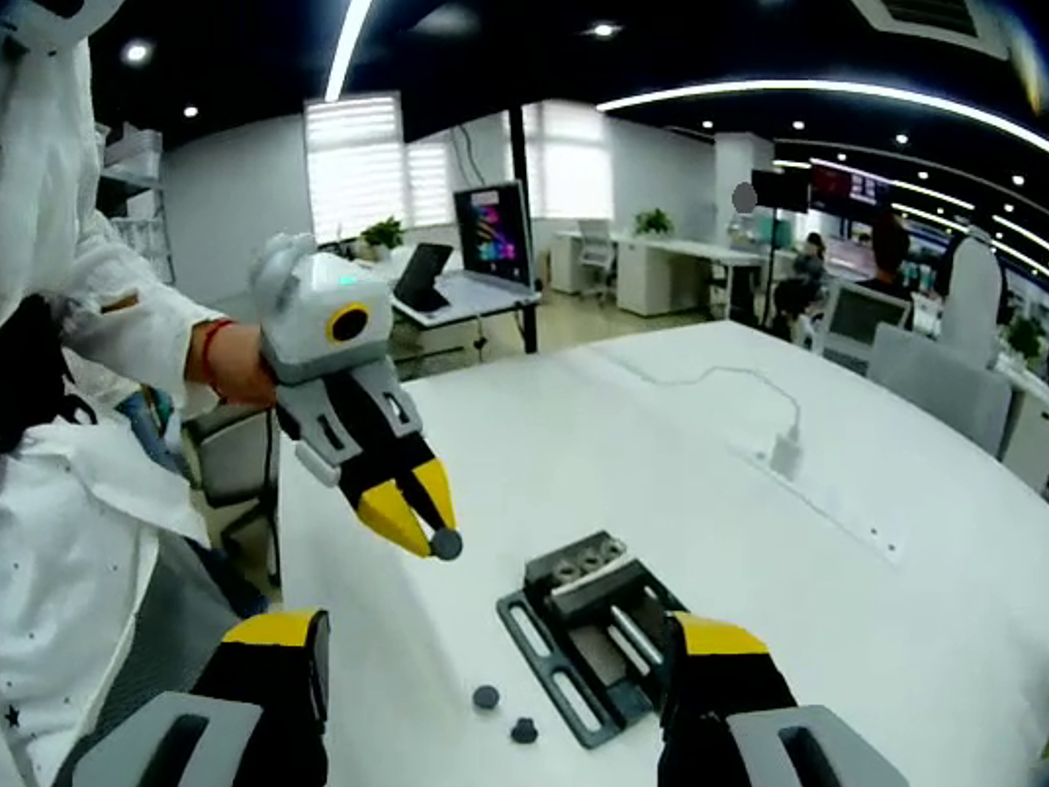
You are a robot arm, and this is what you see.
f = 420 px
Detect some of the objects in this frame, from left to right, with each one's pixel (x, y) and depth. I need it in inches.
- gray office chair: [233, 455], 39.9 in
- green potted plant: [384, 235], 113.4 in
- laptop: [415, 290], 33.6 in
- black computer monitor: [494, 226], 33.5 in
- white cabinet: [566, 277], 168.8 in
- gray office chair: [597, 255], 151.9 in
- white cabinet: [644, 278], 132.8 in
- green potted plant: [654, 222], 138.6 in
- black computer monitor: [789, 192], 90.8 in

